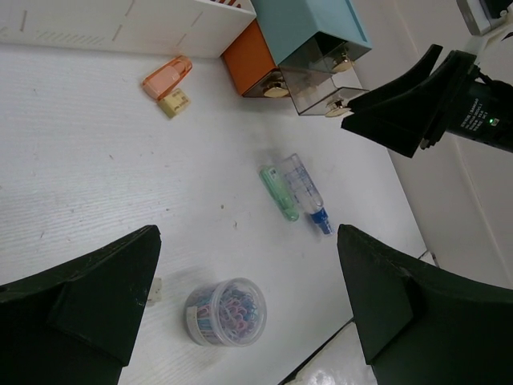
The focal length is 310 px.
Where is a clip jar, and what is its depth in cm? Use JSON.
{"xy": [227, 311], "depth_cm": 27.1}
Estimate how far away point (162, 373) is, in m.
0.266
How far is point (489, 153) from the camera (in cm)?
66.0
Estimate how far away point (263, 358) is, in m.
0.340
